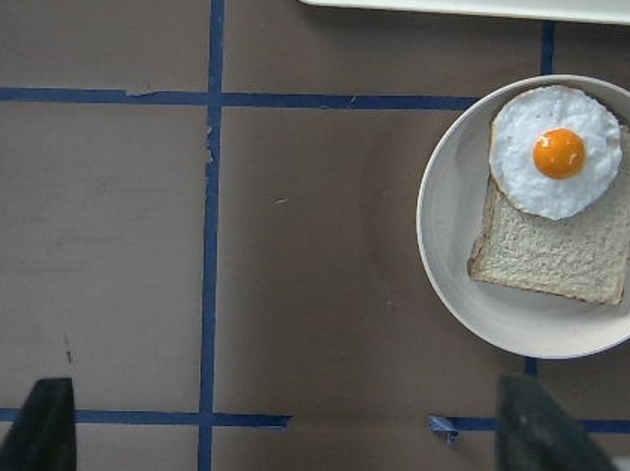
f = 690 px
In this picture, how far from the camera is the bread seen at (572, 256)? Give it in m. A rough figure will do. -> 0.49 metres
teleop check: sideways distance from claw to the bread seen at (572, 256)? Give it in m. A rough figure will do. -> 0.23 metres right
